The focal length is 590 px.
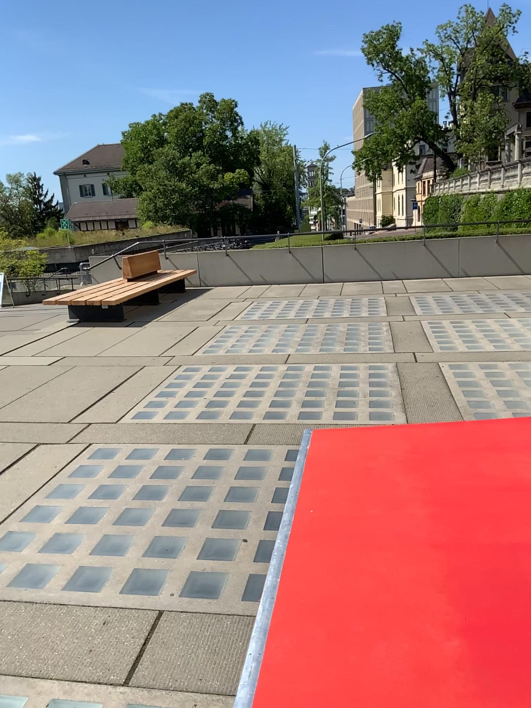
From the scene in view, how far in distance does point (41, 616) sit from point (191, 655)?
2.17 ft

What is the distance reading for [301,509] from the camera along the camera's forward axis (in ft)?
9.92

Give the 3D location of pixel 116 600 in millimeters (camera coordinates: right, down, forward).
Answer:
(-602, 1032, 2391)

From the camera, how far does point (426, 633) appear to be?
2.05 meters

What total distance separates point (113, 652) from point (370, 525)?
1240 mm

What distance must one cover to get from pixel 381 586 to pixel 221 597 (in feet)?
2.17

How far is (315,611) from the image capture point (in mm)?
2227

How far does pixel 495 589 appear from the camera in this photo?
2.22m

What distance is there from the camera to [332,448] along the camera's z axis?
3768 millimetres

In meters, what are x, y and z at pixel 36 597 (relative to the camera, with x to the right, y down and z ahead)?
(-0.94, 1.03, 2.42)

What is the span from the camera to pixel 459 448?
3457 millimetres

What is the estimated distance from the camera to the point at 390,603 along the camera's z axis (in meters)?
2.22

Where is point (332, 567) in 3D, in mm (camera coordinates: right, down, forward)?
(285, 932, 2484)

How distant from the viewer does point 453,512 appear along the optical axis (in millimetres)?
2779

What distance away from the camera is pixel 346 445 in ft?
12.4
